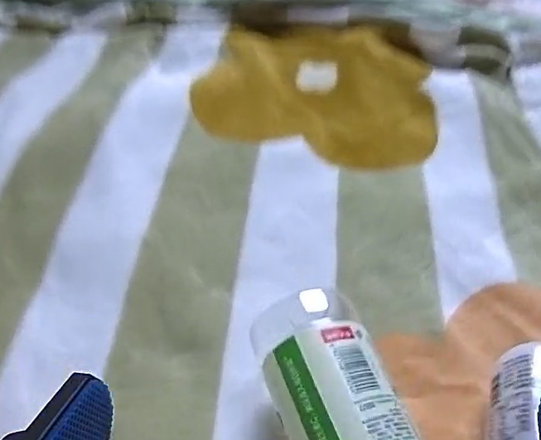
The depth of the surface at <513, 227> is 38 centimetres.
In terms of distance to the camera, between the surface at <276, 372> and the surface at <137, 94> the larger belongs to the surface at <137, 94>.
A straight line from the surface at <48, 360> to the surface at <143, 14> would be 44 centimetres long.
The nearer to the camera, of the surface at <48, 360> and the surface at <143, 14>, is the surface at <48, 360>.
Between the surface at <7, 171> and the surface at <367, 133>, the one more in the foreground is the surface at <7, 171>.
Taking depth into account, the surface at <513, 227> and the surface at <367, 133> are 15 centimetres apart.
